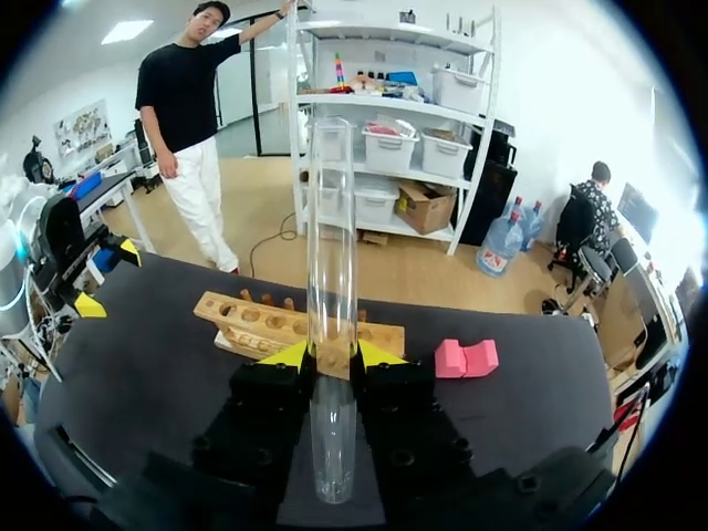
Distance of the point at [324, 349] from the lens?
10.3 centimetres.
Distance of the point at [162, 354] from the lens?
26.0 centimetres.
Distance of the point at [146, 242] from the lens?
138.9 centimetres.
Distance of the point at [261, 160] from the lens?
305.8 centimetres.
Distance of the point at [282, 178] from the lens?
256.8 centimetres.
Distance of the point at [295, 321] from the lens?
23.7 centimetres.
